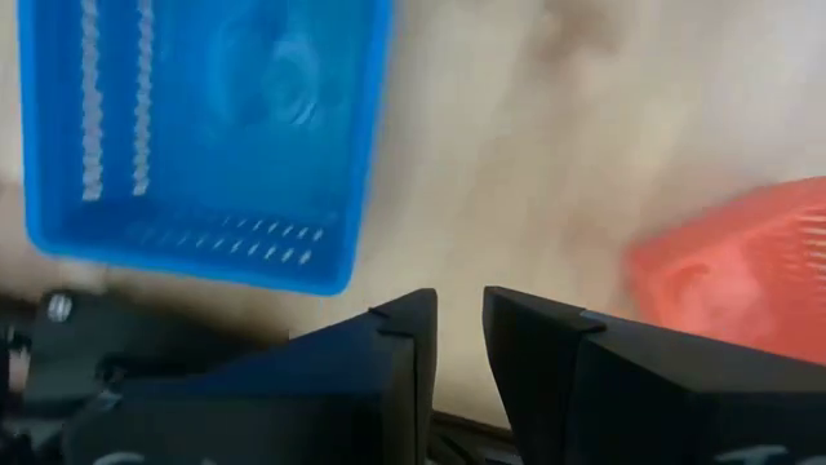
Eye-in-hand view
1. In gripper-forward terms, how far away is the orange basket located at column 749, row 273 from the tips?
Roughly 12.3 centimeters.
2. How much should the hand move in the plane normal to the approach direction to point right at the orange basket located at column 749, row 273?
The gripper should go 18.3 centimeters to the right and 4.6 centimeters down.
